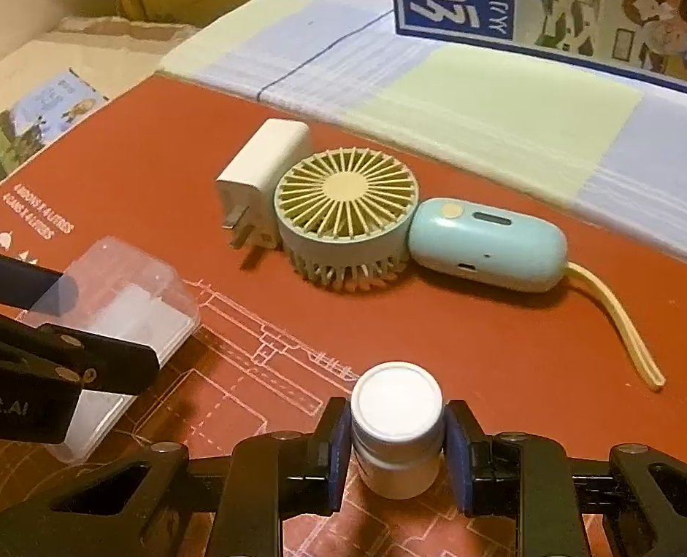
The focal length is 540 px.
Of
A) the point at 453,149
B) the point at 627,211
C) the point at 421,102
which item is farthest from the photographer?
the point at 421,102

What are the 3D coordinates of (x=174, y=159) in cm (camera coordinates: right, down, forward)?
(-10.6, -7.4, 32.6)

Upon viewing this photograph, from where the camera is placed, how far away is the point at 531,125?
0.979ft

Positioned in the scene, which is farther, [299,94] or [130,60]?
[130,60]

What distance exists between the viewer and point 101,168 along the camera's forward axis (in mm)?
333

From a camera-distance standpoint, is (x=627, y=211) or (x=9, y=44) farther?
(x=9, y=44)

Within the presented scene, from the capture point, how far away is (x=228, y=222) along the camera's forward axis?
0.826ft

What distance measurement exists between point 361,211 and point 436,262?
0.04m

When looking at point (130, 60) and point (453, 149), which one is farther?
point (130, 60)

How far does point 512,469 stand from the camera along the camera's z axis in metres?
0.09

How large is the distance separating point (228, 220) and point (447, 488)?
0.15m

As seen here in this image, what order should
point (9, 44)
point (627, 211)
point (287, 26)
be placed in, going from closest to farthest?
point (627, 211)
point (287, 26)
point (9, 44)

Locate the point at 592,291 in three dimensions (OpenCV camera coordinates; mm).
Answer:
(105, 5, 216)

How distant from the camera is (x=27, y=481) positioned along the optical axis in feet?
0.64

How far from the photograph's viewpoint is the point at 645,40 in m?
0.30

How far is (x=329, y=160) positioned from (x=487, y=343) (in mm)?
110

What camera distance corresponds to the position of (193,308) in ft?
0.70

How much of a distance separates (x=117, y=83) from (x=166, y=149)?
81.0cm

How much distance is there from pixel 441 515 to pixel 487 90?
25.9cm

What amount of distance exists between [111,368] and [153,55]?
1.08m

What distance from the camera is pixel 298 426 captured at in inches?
7.93

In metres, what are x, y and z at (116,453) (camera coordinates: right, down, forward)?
(-0.093, 0.070, 0.201)

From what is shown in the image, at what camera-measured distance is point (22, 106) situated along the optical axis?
2.498 ft
